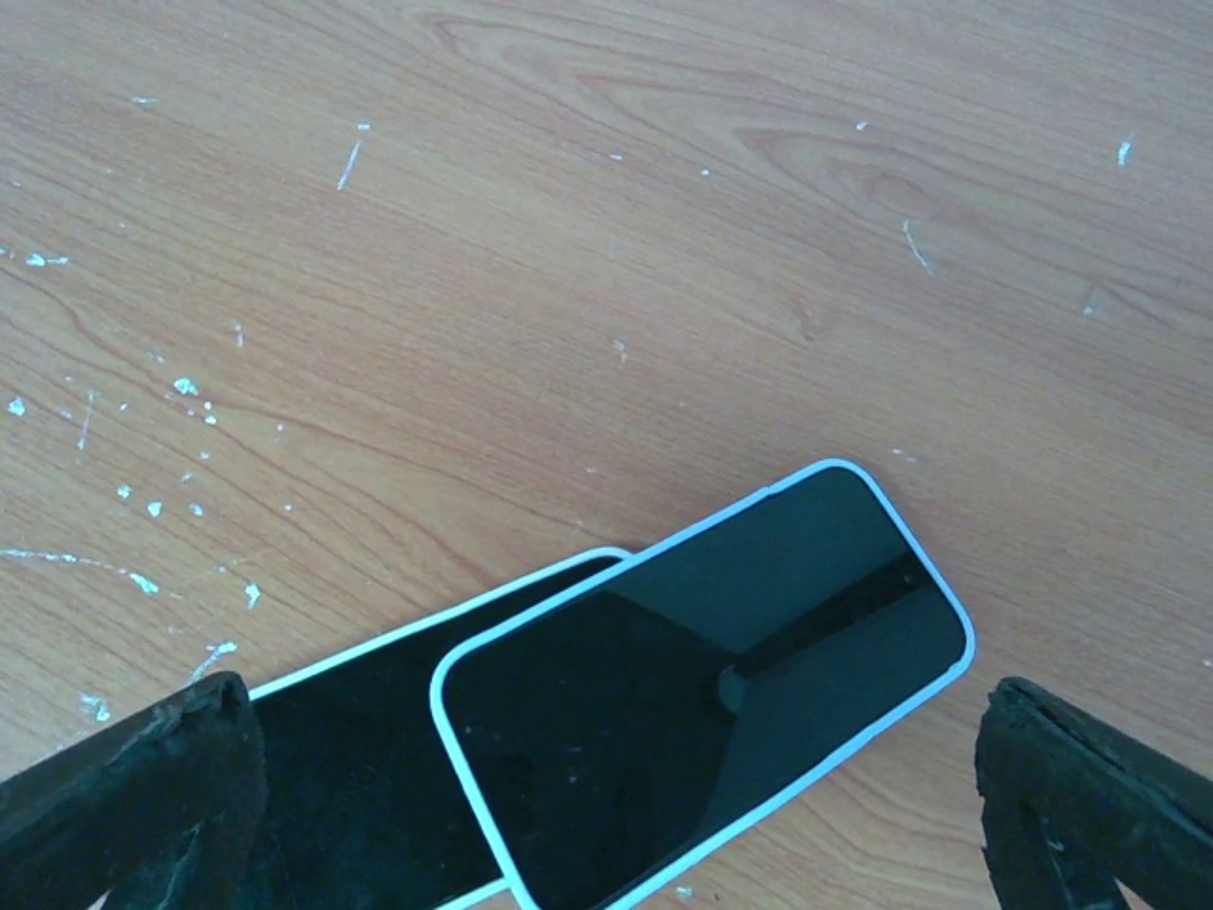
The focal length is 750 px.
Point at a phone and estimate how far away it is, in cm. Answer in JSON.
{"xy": [647, 711], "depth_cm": 19.6}
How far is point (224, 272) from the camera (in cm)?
27.1
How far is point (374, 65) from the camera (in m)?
0.306
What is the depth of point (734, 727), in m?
0.197
